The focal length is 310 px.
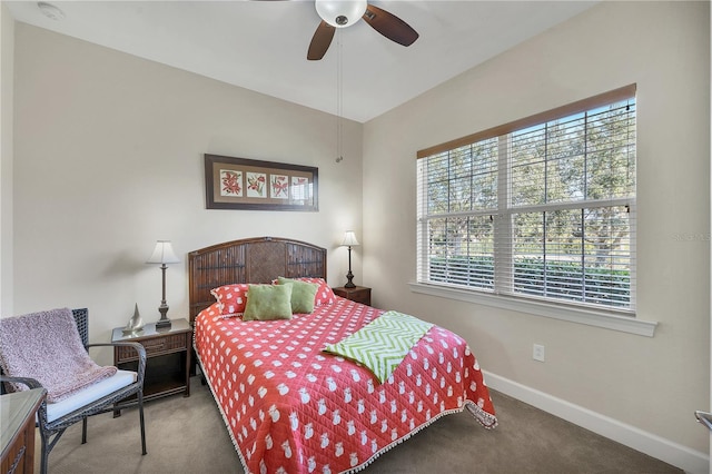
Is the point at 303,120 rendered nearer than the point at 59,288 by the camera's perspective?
No

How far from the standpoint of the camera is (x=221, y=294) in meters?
2.84

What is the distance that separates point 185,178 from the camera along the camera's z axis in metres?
2.97

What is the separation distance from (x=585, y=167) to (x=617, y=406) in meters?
1.62

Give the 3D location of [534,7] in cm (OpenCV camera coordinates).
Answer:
(123, -159, 213)

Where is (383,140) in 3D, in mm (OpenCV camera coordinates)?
(345, -1216, 3906)

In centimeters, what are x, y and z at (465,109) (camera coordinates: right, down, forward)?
(104, -121, 293)

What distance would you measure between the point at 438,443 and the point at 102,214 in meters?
3.11

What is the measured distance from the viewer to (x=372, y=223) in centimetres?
408

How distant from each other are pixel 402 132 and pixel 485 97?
1061mm

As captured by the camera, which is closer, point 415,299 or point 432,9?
point 432,9

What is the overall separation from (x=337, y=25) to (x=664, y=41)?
1.97m

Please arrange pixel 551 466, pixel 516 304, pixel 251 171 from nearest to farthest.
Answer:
pixel 551 466 → pixel 516 304 → pixel 251 171

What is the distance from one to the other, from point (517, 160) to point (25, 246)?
390cm

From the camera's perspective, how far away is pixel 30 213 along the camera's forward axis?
232cm

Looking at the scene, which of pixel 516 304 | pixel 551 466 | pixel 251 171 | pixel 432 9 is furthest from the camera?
pixel 251 171

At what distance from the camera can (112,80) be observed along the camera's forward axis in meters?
2.63

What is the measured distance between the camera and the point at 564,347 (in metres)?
2.28

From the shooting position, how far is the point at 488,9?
2.14 meters

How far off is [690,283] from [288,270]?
322cm

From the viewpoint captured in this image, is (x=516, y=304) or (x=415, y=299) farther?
(x=415, y=299)

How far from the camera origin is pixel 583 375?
218 cm

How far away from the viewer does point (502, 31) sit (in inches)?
93.4
